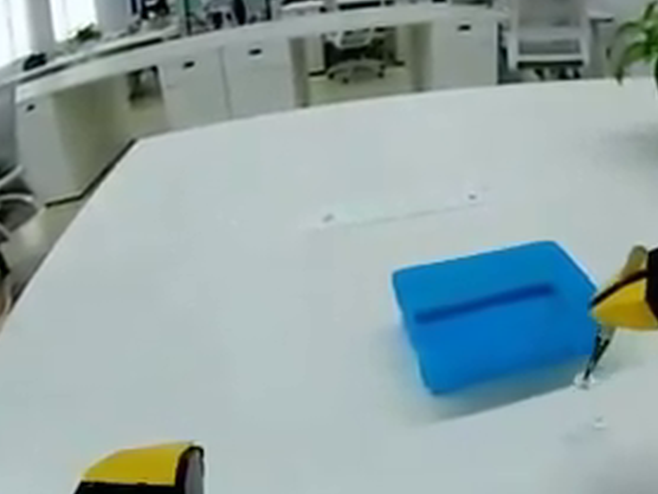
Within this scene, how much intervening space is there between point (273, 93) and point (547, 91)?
1887mm

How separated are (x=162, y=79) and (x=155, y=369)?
2.537m

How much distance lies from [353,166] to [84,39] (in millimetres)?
5231

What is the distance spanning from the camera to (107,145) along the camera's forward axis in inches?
132.24

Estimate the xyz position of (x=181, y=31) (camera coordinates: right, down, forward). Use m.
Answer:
(-1.732, -2.210, 4.919)

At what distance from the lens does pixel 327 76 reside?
474.6 centimetres

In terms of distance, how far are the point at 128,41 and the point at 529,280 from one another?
480.9 cm

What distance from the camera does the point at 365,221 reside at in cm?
65.7

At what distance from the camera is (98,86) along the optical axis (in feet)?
10.378

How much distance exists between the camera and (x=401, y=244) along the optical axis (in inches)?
23.42

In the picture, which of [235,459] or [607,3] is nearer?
[235,459]

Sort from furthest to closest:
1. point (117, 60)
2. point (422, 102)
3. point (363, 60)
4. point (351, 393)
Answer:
1. point (363, 60)
2. point (117, 60)
3. point (422, 102)
4. point (351, 393)

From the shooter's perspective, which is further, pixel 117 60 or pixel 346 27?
pixel 117 60

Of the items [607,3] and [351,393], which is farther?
[607,3]

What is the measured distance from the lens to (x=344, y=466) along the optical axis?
0.350 meters

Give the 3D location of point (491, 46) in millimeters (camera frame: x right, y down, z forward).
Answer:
(885, -1161, 2598)

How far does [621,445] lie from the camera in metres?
0.301

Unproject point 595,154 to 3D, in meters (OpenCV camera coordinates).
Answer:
(0.435, -0.153, 0.733)

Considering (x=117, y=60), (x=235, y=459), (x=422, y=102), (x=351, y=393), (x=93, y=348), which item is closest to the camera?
(x=235, y=459)

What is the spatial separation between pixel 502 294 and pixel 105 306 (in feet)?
1.548

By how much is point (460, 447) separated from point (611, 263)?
0.289 m

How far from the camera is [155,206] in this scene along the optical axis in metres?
0.809

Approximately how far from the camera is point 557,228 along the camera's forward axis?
0.566m
